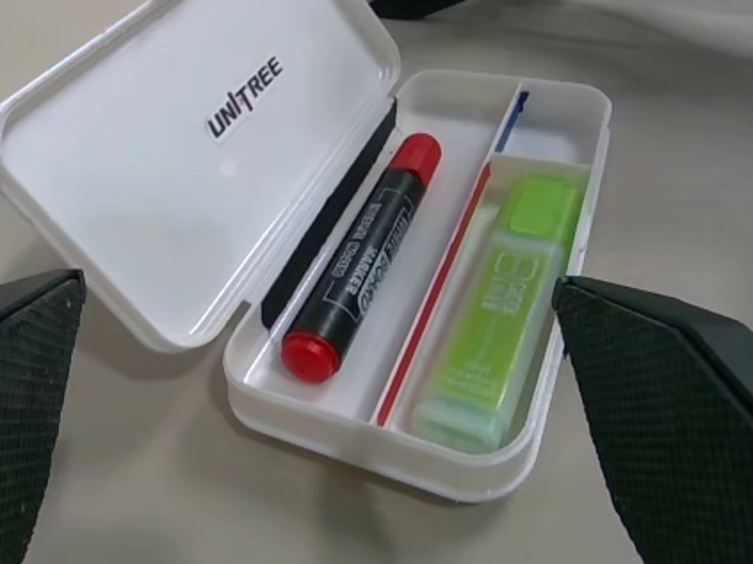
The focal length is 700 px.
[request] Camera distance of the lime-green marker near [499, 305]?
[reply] 20.6 cm.
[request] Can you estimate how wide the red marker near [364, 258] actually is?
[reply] 1.7 cm.
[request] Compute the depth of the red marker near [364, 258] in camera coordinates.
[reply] 22.8 cm.
